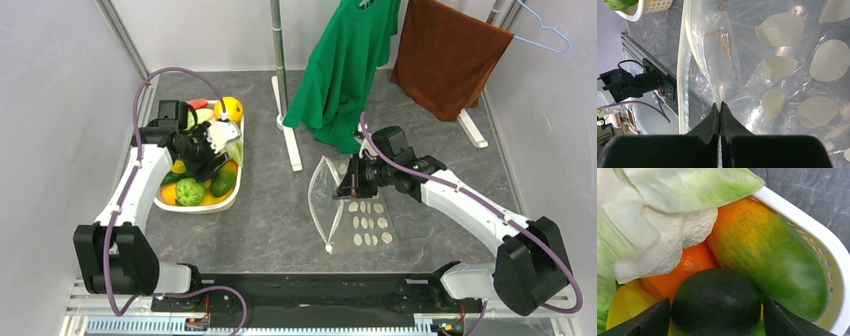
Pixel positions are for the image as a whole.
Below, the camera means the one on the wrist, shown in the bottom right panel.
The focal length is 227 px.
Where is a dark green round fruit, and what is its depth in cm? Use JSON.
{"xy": [716, 310], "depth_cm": 13.3}
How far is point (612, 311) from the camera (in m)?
0.165
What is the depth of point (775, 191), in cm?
23.7
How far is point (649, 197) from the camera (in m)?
0.115
